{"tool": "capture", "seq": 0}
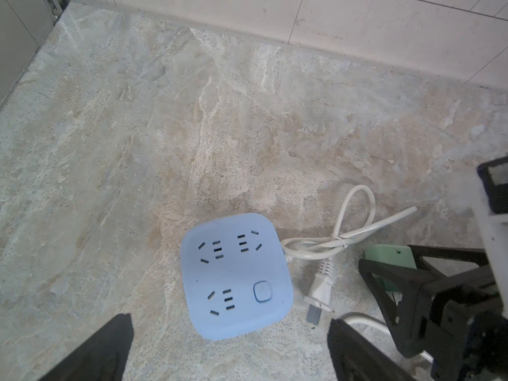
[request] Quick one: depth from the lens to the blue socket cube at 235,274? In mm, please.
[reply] approx. 192 millimetres
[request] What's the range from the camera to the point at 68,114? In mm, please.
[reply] approx. 251 millimetres
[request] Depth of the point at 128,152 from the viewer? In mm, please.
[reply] approx. 248 millimetres
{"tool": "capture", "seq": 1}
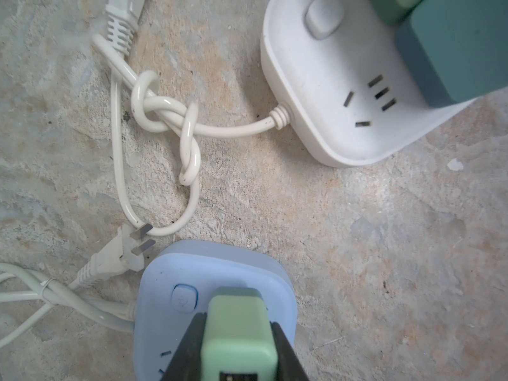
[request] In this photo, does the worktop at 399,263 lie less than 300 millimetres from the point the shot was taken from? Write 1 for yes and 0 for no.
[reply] 1
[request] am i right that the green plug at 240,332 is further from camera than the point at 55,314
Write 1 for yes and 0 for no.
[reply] 0
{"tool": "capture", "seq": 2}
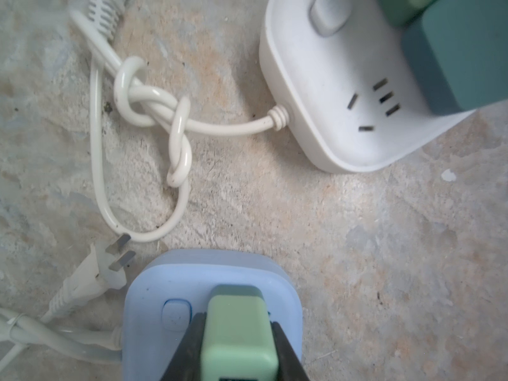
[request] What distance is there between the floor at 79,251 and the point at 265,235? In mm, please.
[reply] approx. 123 millimetres
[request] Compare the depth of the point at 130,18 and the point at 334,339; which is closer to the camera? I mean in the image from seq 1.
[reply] the point at 130,18
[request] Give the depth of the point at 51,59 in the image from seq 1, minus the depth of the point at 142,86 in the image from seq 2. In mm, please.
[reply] 38 millimetres
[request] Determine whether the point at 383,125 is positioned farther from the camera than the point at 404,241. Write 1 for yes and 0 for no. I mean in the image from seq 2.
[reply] 0
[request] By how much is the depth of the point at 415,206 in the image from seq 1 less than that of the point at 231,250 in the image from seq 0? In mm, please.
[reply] 50 millimetres
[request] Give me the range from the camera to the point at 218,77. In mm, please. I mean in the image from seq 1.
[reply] approx. 141 millimetres
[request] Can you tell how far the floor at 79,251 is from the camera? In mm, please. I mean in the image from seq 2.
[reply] approx. 128 millimetres
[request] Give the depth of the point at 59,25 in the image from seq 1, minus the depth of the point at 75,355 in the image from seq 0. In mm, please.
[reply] 78 millimetres
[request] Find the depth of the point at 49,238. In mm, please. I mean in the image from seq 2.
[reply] approx. 125 millimetres
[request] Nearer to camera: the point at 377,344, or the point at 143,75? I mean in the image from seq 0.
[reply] the point at 377,344
